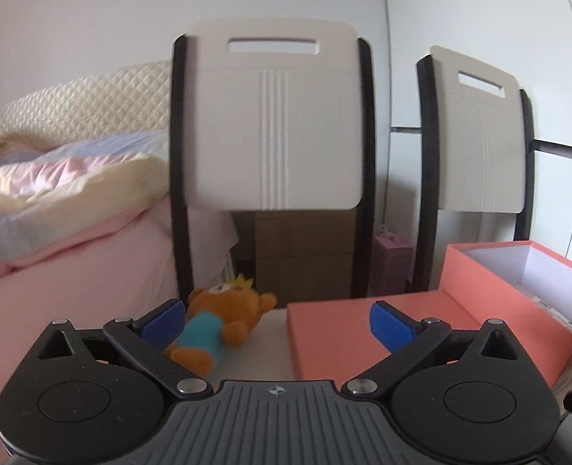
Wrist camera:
- Which lies at a shorter distance from the camera: the point at [32, 253] or the point at [363, 165]?
(A) the point at [363, 165] (B) the point at [32, 253]
- B
- what is distance of the point at [397, 213] to the camera
(A) 1306 mm (B) 3352 mm (C) 815 mm (D) 2092 mm
- A
- The point at [258, 186] is how far from the camera?
(A) 870 mm (B) 443 mm (C) 226 mm
- B
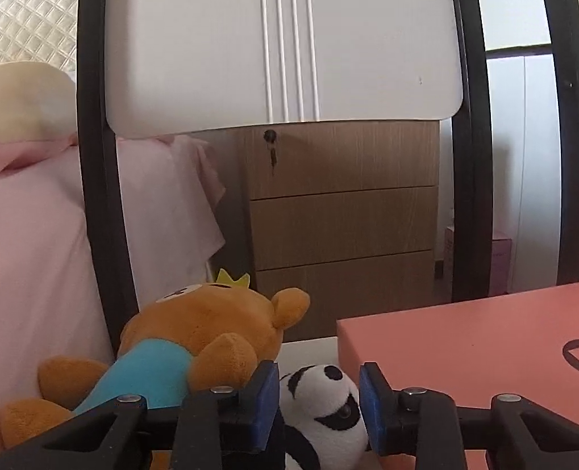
- Which lies at a shorter distance from the camera: the point at [448, 56] or the point at [173, 357]?
(A) the point at [448, 56] (B) the point at [173, 357]
- B
- what is distance of the point at [469, 175] to the camera
(A) 641 mm (B) 176 mm (C) 336 mm
- C
- The point at [536, 386] is how far from the camera?
(A) 91 mm (B) 937 mm (C) 198 mm (D) 431 mm
- C
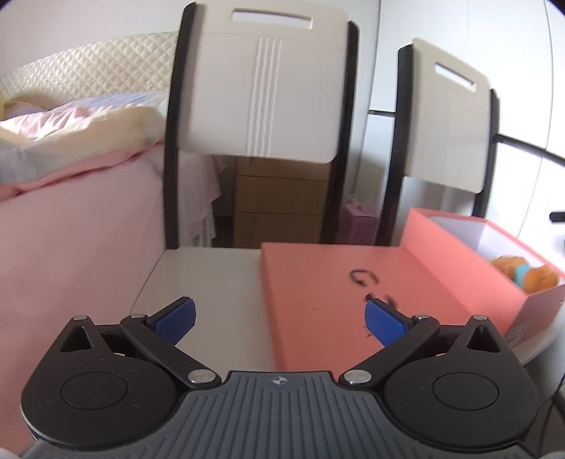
- Which lies at a shorter distance from the camera: the point at [361, 136] or the point at [395, 157]?
(A) the point at [395, 157] (B) the point at [361, 136]
- A
- what is distance of the point at [99, 266] to the camera
(A) 390 mm (B) 224 mm
- B
- The point at [113, 62] is how far from the camera?
(A) 480 mm (B) 838 mm (C) 1464 mm
- B
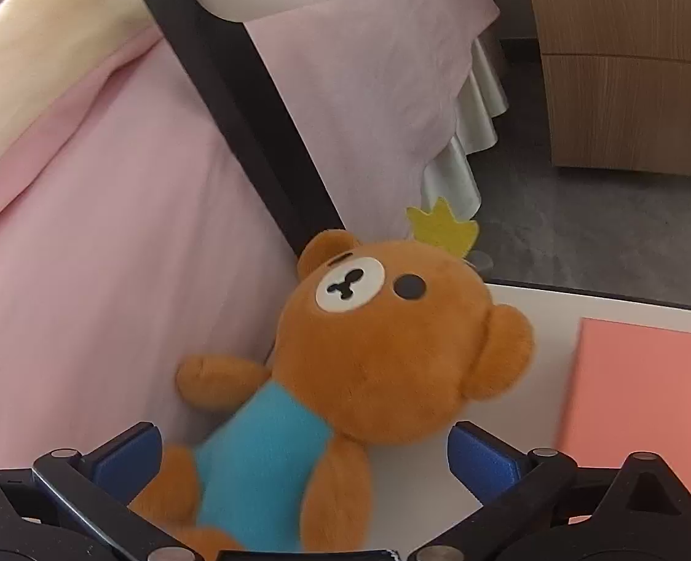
- Which lies at a shorter distance from the camera: the point at [348, 513] or the point at [134, 359]?
(A) the point at [134, 359] (B) the point at [348, 513]
- B
- what is distance of the point at [653, 279] to the camera
(A) 596 mm (B) 286 mm
- A
- The point at [612, 96] is how far from the camera?
(A) 1015 mm (B) 561 mm
- B
